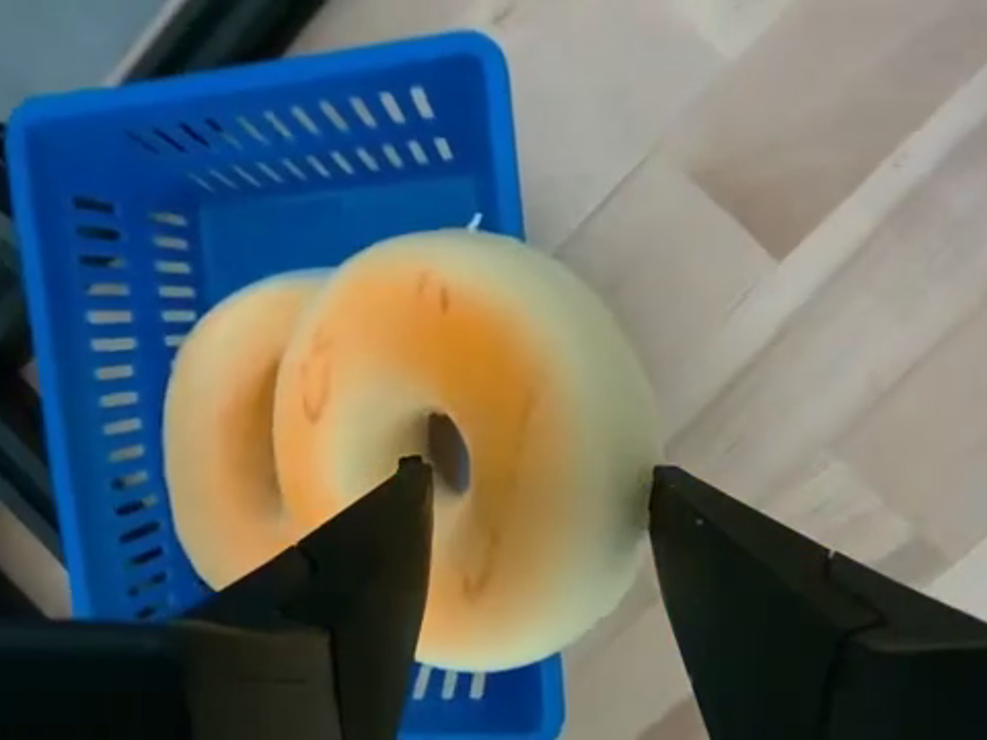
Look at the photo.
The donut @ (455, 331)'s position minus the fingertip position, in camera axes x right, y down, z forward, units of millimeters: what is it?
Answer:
(-14, -27, 10)
